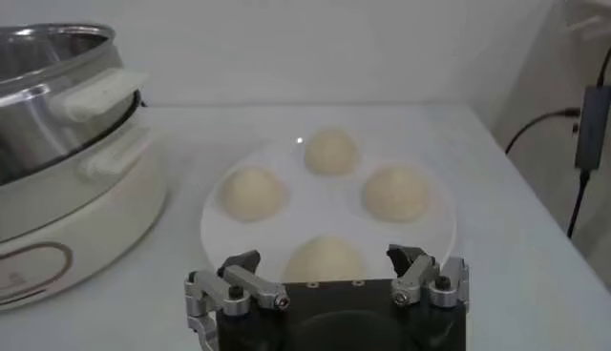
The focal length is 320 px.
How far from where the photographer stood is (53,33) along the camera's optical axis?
413 mm

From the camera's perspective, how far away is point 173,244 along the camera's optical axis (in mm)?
402

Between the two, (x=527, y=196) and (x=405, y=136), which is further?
(x=405, y=136)

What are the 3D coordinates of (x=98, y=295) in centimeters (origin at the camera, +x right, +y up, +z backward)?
(-22.9, -12.4, -34.0)

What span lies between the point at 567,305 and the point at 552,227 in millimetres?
129

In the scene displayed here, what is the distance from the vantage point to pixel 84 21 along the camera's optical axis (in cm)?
61.5

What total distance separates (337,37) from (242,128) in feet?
0.849

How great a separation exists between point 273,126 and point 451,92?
36.7 centimetres

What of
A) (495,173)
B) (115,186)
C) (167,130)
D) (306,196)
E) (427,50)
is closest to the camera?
(115,186)

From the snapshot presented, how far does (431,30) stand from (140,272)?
0.602m

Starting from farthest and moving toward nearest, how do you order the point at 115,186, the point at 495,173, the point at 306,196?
the point at 495,173 → the point at 306,196 → the point at 115,186

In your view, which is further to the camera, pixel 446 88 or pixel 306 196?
pixel 446 88

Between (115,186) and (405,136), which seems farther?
(405,136)

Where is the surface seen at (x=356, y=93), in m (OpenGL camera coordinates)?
(0.100, 0.183, -0.655)

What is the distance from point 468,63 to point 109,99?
596mm

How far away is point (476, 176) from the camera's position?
524 millimetres

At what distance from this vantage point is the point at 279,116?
27.07 inches

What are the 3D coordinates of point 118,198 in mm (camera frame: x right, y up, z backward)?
(-211, -19, -347)

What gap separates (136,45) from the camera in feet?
2.065

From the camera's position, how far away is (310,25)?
58.1 centimetres

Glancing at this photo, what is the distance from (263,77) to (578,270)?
0.597 meters

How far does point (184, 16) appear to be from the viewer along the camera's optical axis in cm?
58.8

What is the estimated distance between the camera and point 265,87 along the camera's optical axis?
66.8 cm
